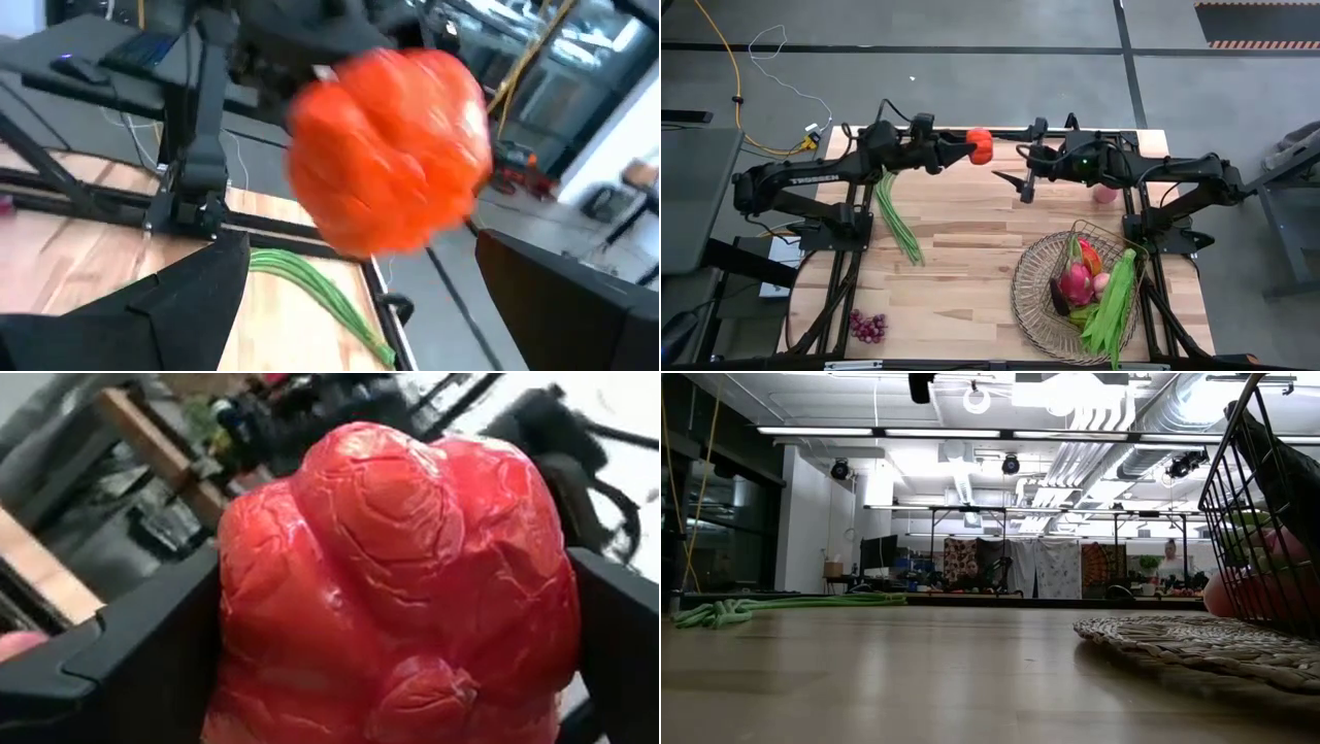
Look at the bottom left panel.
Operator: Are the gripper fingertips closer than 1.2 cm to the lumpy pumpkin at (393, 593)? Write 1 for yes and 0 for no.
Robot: 0
